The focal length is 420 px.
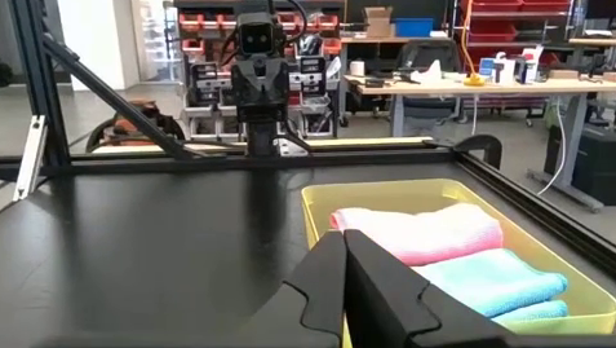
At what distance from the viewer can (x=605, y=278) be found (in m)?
0.42

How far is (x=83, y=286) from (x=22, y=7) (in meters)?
0.48

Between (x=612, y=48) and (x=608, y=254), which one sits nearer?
(x=608, y=254)

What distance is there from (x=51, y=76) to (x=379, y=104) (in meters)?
3.15

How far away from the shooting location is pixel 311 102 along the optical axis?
7.636 ft

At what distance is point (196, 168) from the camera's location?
0.72 metres

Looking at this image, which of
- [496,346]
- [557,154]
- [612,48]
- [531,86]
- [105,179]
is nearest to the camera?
[496,346]

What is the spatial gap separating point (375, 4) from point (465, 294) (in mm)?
3780

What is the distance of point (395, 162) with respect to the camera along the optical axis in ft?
2.49

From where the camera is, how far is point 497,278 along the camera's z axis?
320mm

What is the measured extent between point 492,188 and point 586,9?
4.09 m

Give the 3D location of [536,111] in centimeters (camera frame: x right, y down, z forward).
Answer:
(211.2, -57.3, 390.5)

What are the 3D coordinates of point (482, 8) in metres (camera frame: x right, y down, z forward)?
(1.531, -1.453, 3.706)

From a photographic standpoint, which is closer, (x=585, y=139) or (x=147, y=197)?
(x=147, y=197)

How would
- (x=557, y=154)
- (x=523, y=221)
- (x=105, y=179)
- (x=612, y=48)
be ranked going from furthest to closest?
(x=612, y=48), (x=557, y=154), (x=105, y=179), (x=523, y=221)

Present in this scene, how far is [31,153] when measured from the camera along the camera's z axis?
650 millimetres

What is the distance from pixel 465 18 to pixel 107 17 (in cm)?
329.9

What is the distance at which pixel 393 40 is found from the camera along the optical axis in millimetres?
3589

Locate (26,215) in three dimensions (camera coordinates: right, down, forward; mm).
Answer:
(-375, 55, 549)

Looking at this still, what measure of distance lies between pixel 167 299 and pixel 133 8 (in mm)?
4454

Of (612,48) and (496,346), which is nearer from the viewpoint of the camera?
(496,346)

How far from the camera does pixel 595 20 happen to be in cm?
369.5

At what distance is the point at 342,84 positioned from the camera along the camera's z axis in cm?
248.3
